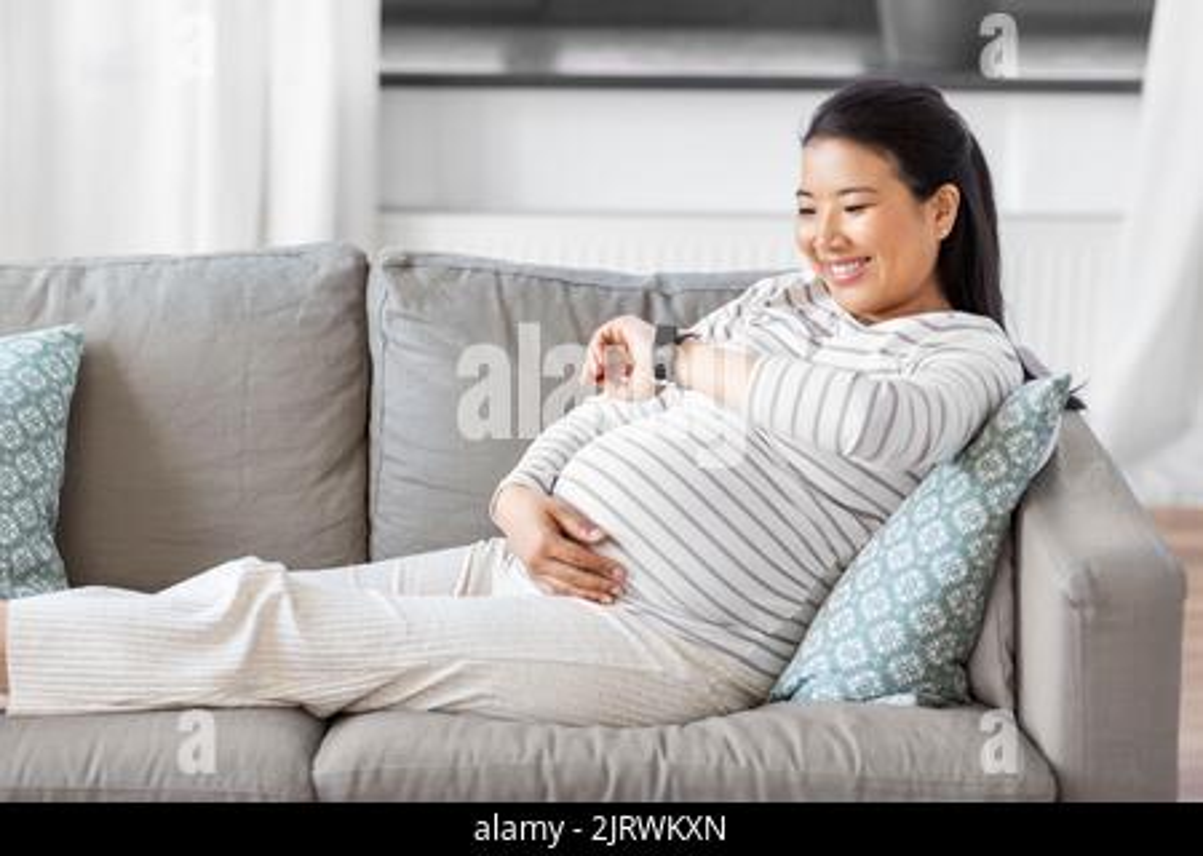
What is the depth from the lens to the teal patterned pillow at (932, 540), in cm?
347.2
